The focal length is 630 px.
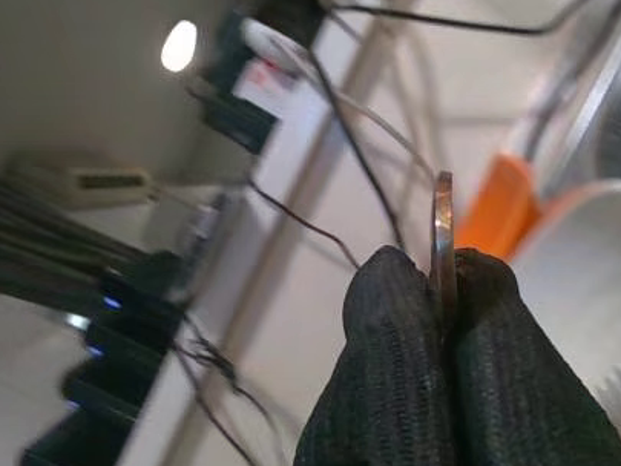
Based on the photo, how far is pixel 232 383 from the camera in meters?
0.570

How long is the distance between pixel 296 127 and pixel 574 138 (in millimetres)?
252

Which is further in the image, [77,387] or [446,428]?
[77,387]

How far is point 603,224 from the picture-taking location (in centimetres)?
19.7

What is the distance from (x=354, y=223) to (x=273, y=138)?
0.369ft

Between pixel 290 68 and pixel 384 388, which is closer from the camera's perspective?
pixel 384 388

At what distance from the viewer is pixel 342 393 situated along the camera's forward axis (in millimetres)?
67

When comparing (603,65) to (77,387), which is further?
(77,387)

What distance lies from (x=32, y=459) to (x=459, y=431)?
764 mm

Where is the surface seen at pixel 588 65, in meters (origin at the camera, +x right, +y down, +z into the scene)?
(0.261, -0.159, 0.559)

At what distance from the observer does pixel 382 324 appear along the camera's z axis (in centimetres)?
7.3

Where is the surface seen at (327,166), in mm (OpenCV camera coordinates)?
(18, -65, 613)

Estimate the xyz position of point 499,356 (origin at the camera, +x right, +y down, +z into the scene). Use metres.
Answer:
(0.021, 0.014, 0.068)

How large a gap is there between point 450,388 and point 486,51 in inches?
22.89

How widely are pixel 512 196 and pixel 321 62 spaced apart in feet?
0.794

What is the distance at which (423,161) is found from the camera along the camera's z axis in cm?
59.2

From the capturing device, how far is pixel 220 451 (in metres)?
0.660

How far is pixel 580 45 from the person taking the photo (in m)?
0.568

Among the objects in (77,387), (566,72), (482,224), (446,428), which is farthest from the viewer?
(77,387)

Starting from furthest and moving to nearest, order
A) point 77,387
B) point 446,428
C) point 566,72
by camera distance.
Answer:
point 77,387
point 566,72
point 446,428

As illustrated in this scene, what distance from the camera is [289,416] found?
0.641m

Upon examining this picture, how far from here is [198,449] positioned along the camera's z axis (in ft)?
2.184

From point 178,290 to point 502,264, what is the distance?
1.694 ft
